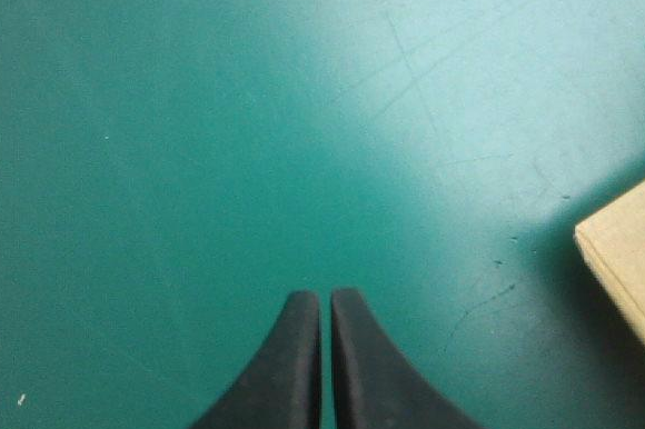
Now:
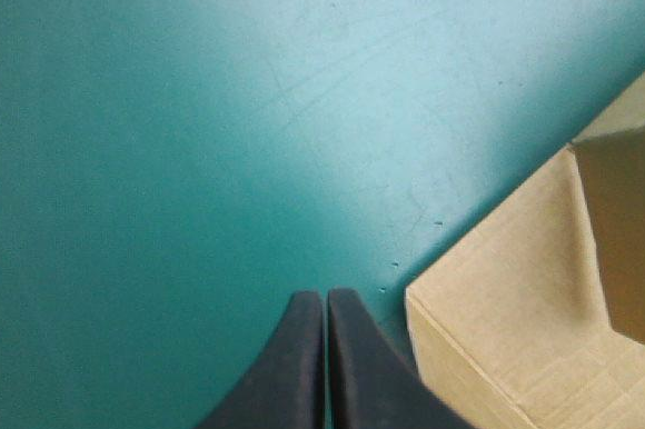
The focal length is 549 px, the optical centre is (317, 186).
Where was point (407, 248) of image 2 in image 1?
[528, 221]
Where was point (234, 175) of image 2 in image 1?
[350, 138]
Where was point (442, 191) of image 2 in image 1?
[571, 163]
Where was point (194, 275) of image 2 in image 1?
[307, 236]
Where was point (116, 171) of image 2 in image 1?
[236, 131]
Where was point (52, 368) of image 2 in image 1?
[173, 315]
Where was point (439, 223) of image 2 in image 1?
[567, 197]
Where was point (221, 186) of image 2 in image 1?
[337, 149]
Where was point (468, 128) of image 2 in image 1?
[606, 96]
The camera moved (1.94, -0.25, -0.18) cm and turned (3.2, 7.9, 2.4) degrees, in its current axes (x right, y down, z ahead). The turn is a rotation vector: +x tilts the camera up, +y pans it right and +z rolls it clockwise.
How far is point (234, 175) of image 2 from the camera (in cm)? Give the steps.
Same point in image 1: (350, 138)
Lens distortion: small
Without the rotation = (350, 138) rotated by (-3.2, -7.9, -2.4) degrees = (273, 169)
Shift in x = 273 − 234 = 39 px
Pixels from centre = 273 − 317 = -44 px
Depth = (focal length × move right − pixels from centre × move ahead) / shift = (549 × 1.94 − (-44) × (-0.18)) / 39 = (1065.06 − 7.92) / 39 = 1057.14 / 39 = 27.1 cm
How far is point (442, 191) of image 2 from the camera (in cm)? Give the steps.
Same point in image 1: (571, 163)
Lens distortion: small
Without the rotation = (571, 163) rotated by (-3.2, -7.9, -2.4) degrees = (483, 186)
Shift in x = 483 − 442 = 41 px
Pixels from centre = 483 − 317 = 166 px
Depth = (focal length × move right − pixels from centre × move ahead) / shift = (549 × 1.94 − 166 × (-0.18)) / 41 = (1065.06 − (-29.88)) / 41 = 1094.94 / 41 = 26.7 cm
